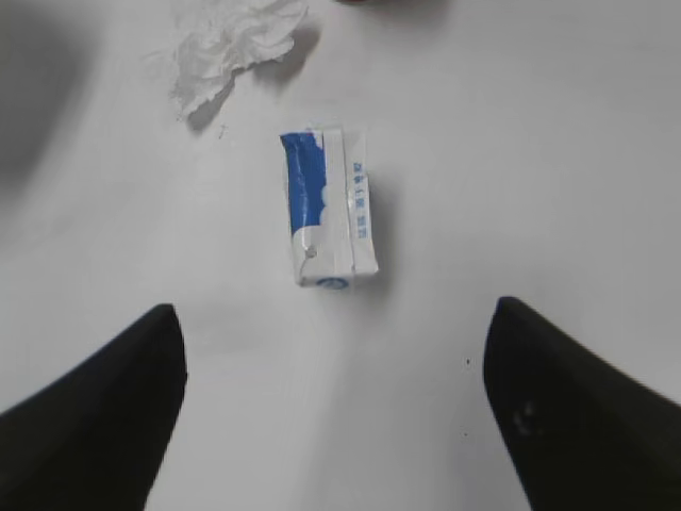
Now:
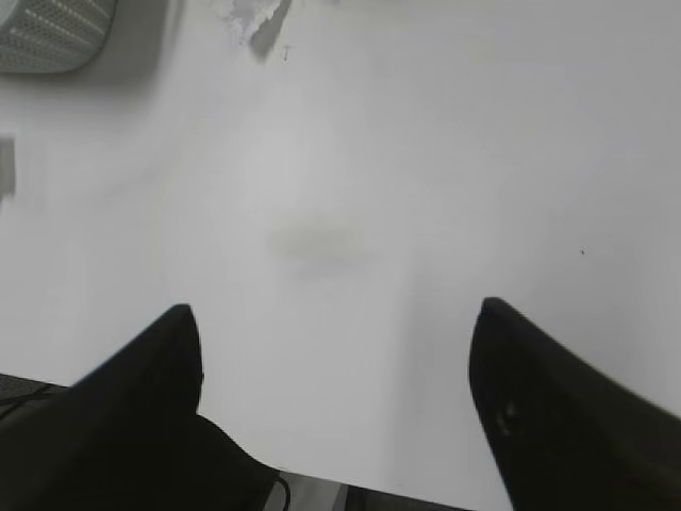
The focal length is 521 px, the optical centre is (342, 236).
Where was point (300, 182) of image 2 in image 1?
[217, 259]
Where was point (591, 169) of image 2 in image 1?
[486, 287]
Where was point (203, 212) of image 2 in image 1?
[112, 275]
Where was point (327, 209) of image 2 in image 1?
[239, 289]
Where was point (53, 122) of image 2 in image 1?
out of view
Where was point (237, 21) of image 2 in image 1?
[177, 100]
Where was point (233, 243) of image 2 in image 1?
[138, 310]
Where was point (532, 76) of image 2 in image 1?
[445, 194]
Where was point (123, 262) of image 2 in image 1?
[17, 315]
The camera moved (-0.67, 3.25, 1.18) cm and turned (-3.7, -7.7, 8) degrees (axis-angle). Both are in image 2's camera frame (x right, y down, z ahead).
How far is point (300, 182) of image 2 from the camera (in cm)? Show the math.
In image 1: (217, 259)
Lens distortion: small
Without the rotation = (217, 259) rotated by (3.7, 7.7, -8) degrees = (291, 237)
Disparity in y = 237 − 182 = 55 px
Pixels from centre = 237 − 236 = 1 px
Depth = (focal length × move down − pixels from centre × move ahead) / disparity = (521 × 3.25 − 1 × 1.18) / 55 = (1693.25 − 1.18) / 55 = 1692.07 / 55 = 30.8 cm
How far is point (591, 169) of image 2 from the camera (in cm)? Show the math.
In image 1: (486, 287)
Lens distortion: small
Without the rotation = (486, 287) rotated by (3.7, 7.7, -8) degrees = (568, 228)
Disparity in y = 228 − 169 = 59 px
Pixels from centre = 228 − 236 = -8 px
Depth = (focal length × move down − pixels from centre × move ahead) / disparity = (521 × 3.25 − (-8) × 1.18) / 59 = (1693.25 − (-9.44)) / 59 = 1702.69 / 59 = 28.9 cm
